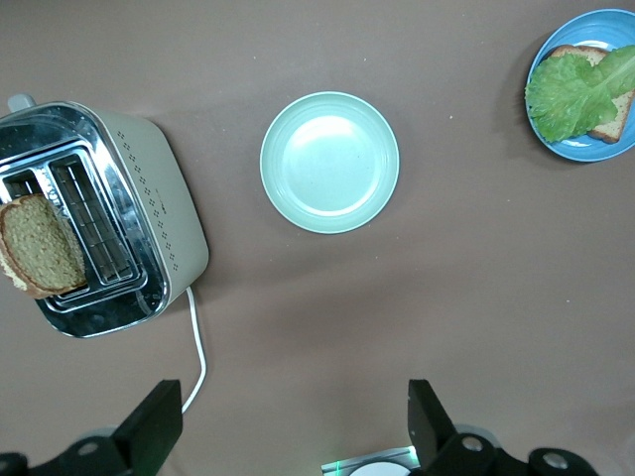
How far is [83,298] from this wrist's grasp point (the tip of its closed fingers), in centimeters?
36.2

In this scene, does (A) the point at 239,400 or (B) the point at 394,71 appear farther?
(A) the point at 239,400

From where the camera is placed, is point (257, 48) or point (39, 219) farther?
point (257, 48)

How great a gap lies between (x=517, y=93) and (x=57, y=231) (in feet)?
2.06

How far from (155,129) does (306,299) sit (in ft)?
1.10

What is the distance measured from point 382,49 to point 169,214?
0.37 metres

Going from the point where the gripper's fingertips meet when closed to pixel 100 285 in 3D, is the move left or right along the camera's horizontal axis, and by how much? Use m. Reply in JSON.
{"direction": "left", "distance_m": 0.233}

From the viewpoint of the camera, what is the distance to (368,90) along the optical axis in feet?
1.81

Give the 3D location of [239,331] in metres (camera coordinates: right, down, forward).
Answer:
(-0.133, 0.147, 0.630)

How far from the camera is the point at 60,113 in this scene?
383 mm

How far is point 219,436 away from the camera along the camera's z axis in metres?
0.67

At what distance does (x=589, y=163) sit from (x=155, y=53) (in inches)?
25.95

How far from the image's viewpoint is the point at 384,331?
0.63 metres

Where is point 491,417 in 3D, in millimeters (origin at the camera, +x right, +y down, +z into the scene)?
(298, 307, 665)

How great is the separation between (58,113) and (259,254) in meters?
0.31

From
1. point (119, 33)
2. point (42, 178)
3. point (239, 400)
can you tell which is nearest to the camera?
point (42, 178)

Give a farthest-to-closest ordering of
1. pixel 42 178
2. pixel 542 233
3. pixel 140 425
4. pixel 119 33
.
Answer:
pixel 542 233 → pixel 119 33 → pixel 42 178 → pixel 140 425

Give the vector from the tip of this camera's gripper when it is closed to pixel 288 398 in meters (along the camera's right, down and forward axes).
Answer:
(-0.045, 0.205, 0.492)

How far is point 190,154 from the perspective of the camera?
57.0 centimetres

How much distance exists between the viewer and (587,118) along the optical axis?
524 mm

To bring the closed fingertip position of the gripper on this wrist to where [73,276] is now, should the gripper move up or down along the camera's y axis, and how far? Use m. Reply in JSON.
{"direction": "up", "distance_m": 0.024}

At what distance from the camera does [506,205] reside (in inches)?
23.17

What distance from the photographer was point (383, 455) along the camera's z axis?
675mm

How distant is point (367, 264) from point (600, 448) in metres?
0.54

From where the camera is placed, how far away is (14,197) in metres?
0.40

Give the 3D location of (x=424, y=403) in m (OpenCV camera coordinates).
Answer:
(0.035, 0.054, 0.128)
